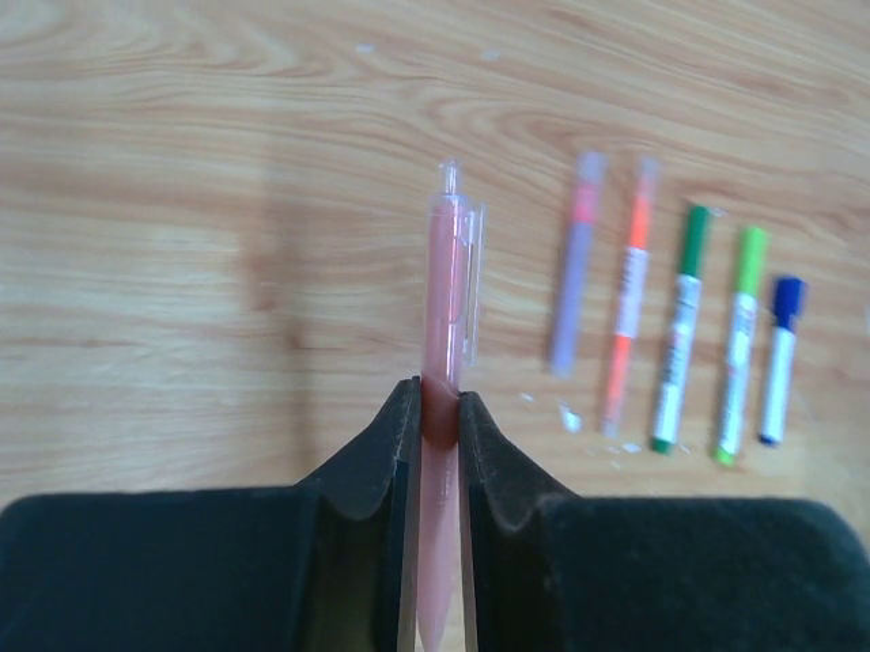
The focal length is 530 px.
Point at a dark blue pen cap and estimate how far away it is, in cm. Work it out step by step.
Location: (790, 291)
Opposite edges: (784, 328), (792, 276)
Apparent size = √((792 - 784)² + (328 - 276)²) = 53 px
True size ≈ 3.3 cm
Distance = focal length × true size / apparent size = 530 × 3.3 / 53 = 33.0 cm
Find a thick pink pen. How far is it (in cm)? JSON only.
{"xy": [451, 257], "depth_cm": 13.4}
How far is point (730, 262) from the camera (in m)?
0.32
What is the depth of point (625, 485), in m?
0.28
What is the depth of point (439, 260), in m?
0.13
